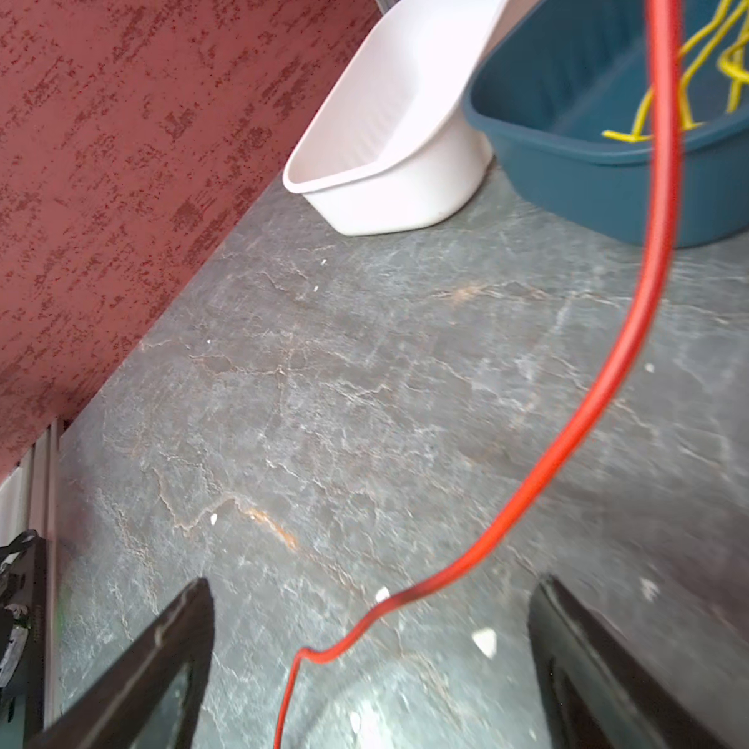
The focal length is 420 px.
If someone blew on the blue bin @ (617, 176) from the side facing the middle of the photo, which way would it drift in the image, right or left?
Right.
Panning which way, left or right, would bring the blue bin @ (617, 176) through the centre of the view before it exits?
Right.
